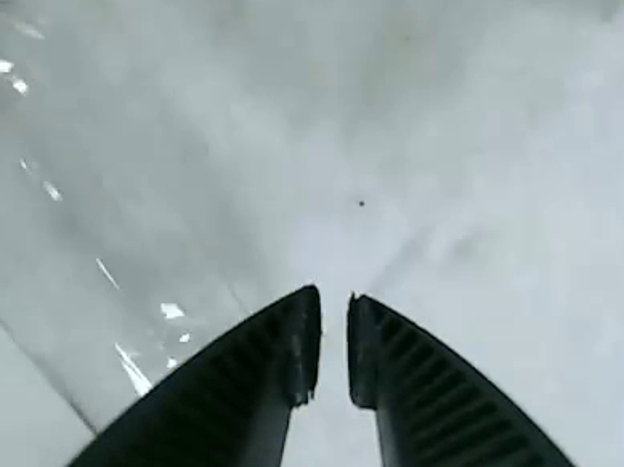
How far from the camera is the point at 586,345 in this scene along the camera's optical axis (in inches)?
6.58

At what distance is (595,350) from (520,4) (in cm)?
8.3

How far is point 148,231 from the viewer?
18.4cm

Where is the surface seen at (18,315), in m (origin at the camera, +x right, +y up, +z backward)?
(-0.079, -0.022, -0.205)

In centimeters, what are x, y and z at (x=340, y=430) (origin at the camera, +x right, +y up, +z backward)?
(0.8, -5.4, -19.6)

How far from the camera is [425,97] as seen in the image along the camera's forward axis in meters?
0.15

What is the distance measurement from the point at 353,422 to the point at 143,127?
9.5 cm

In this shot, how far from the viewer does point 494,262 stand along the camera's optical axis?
0.16m

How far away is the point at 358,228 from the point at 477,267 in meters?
0.03

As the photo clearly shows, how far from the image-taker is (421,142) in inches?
6.04

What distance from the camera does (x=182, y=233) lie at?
0.596ft

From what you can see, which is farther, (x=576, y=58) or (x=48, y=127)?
(x=48, y=127)

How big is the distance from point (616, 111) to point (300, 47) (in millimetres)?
65

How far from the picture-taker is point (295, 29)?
5.86 inches

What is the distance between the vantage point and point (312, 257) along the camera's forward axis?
0.578 feet

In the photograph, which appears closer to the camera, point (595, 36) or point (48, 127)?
point (595, 36)

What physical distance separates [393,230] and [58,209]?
84 millimetres

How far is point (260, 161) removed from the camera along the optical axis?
0.17 meters

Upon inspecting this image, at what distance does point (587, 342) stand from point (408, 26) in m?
0.09

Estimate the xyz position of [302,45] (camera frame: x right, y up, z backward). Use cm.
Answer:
(-0.2, 3.9, -15.0)
